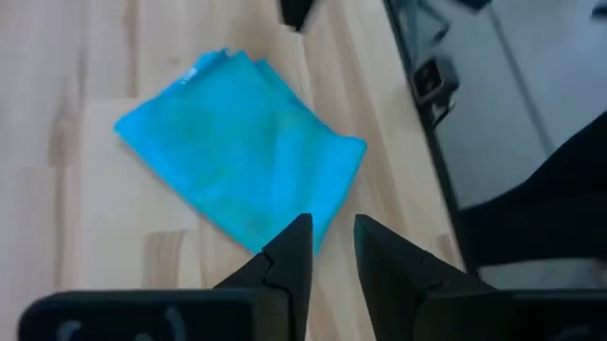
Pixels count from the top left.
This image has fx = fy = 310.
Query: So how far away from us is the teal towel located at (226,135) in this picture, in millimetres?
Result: 280
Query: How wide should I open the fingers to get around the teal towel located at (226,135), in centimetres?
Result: 19.2
